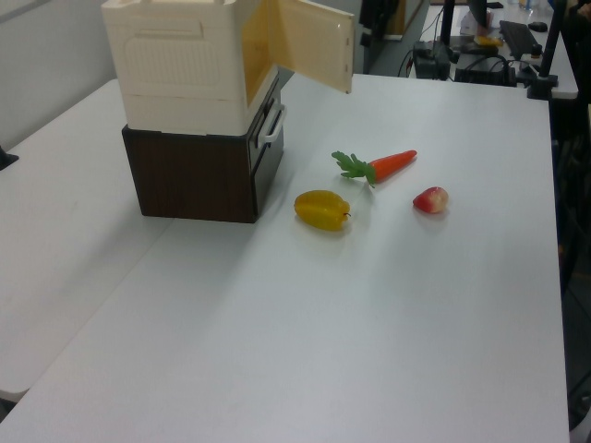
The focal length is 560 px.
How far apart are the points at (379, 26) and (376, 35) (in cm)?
1.9
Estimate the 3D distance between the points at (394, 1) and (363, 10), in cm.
8.8
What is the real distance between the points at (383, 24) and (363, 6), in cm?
10.7
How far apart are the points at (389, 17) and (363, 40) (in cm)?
7.7
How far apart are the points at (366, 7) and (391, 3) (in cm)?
8.0
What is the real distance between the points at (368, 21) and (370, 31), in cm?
2.8
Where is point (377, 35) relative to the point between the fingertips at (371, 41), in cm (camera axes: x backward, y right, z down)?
-1.8, 1.3, -1.7
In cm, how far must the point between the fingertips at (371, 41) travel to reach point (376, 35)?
2.8
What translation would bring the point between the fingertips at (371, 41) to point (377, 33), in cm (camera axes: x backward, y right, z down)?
-1.6, 1.3, -2.0
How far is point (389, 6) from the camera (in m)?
1.074
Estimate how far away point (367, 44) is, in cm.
106.8
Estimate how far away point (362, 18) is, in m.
1.027
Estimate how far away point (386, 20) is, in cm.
110.1
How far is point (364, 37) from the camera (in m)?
1.062
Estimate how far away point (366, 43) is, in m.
1.067
